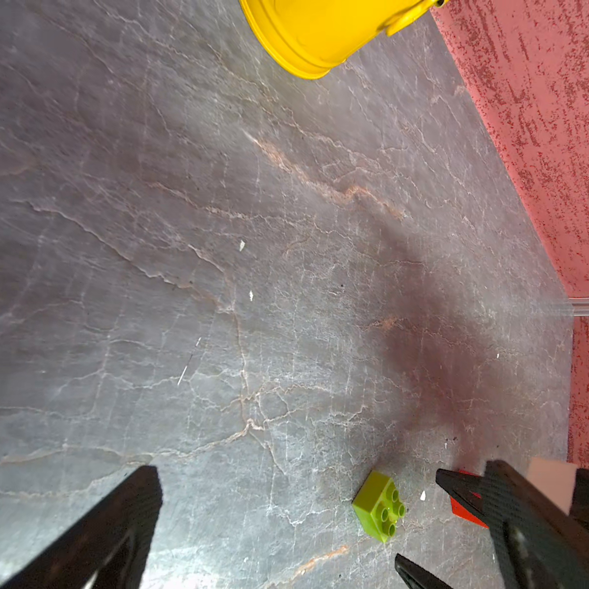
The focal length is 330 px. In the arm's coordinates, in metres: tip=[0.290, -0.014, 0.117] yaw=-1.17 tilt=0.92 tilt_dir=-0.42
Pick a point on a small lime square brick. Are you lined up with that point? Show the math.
Small lime square brick: pixel (379, 508)
Spot straight below the gripper: (180, 412)
Error right in the picture ≈ 0.145 m
Error up in the picture ≈ -0.086 m
Picture right, in the arm's axes = (cos(yaw), sin(yaw)) = (cos(-1.17), sin(-1.17)) = (0.390, -0.921)
Picture up, in the arm's axes = (-sin(yaw), cos(yaw)) = (0.921, 0.390)
Move = error right × picture right + error up × picture up = 0.145 × (0.390, -0.921) + (-0.086) × (0.921, 0.390) = (-0.023, -0.167) m
New position = tip + move = (0.290, -0.014) + (-0.023, -0.167) = (0.267, -0.181) m
Distance to move = √((-0.023)² + (-0.167)²) = 0.169 m
Lined up (within 0.02 m)? 0.169 ≥ 0.02, so no
